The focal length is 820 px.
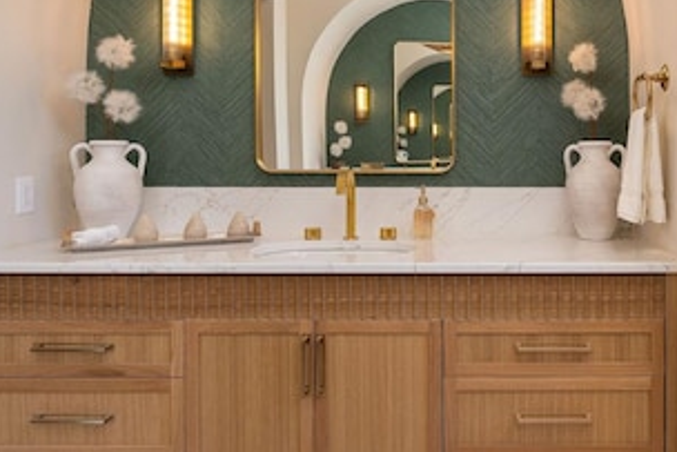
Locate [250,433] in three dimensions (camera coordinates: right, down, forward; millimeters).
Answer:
(-227, 564, 2398)

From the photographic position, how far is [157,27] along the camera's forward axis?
3085 mm

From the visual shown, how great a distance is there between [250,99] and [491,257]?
118 centimetres

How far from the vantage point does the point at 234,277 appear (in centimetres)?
236

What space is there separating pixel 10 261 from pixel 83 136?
827mm

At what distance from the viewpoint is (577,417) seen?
223 cm

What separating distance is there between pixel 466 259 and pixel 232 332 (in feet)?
2.22

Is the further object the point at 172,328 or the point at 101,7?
the point at 101,7

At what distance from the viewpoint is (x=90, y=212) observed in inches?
114

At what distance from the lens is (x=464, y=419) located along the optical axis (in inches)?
90.3

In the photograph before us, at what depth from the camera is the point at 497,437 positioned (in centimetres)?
228

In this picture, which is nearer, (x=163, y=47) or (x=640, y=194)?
(x=640, y=194)

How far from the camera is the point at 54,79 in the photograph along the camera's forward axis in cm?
297

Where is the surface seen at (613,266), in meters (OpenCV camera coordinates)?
(0.75, 0.11, 2.16)

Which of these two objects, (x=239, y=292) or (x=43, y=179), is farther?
(x=43, y=179)

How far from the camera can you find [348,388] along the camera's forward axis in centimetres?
234

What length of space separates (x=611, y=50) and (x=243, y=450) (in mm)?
1788

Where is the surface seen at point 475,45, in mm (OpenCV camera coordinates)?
(497, -657, 2896)

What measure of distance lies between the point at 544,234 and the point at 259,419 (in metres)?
1.18

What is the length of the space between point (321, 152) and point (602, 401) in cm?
135

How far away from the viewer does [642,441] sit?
7.26ft
